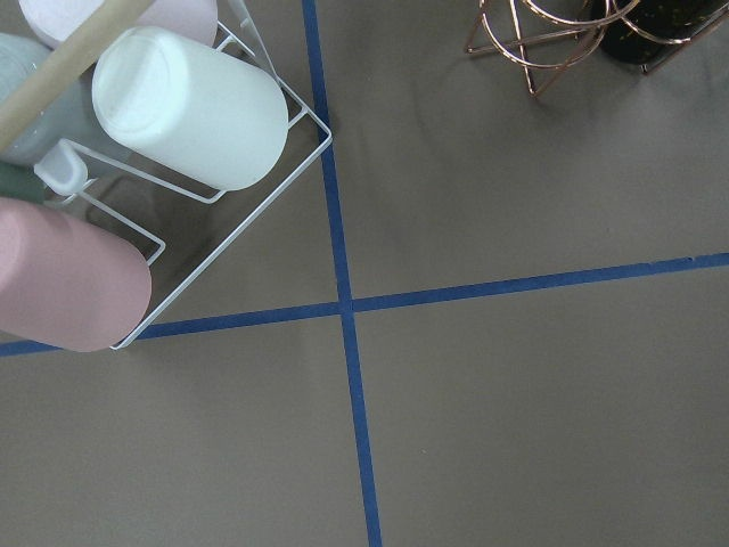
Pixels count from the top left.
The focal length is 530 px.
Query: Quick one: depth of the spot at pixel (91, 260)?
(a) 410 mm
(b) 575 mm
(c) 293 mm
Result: c
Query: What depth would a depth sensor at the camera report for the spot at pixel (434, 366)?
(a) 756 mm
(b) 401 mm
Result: b
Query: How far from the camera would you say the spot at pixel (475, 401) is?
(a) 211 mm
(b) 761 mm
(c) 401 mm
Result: c
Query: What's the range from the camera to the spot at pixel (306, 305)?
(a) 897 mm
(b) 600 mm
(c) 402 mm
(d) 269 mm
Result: c
